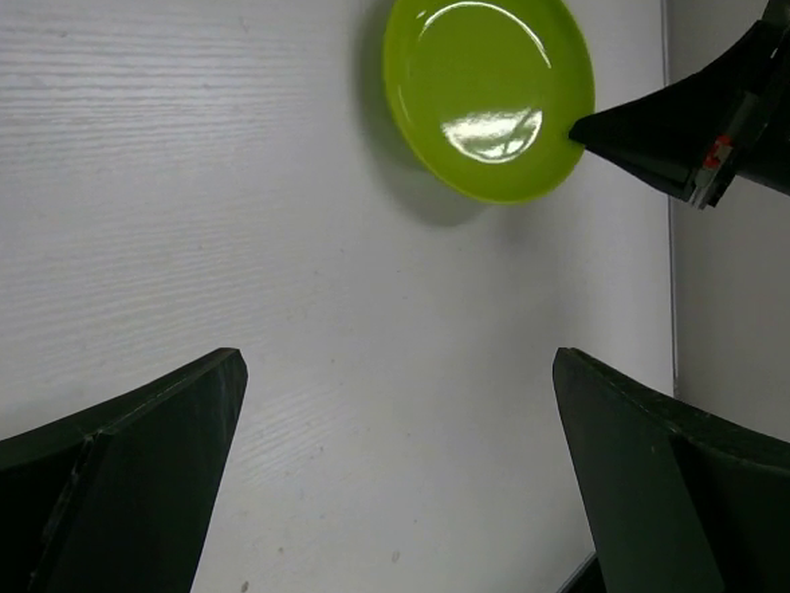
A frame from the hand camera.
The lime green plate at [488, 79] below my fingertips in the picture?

Nope.

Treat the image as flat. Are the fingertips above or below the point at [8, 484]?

The fingertips appear above the point at [8, 484] in the image.

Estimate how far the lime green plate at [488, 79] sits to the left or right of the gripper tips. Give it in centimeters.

It's 5.6 cm right.

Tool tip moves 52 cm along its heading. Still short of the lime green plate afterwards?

nope

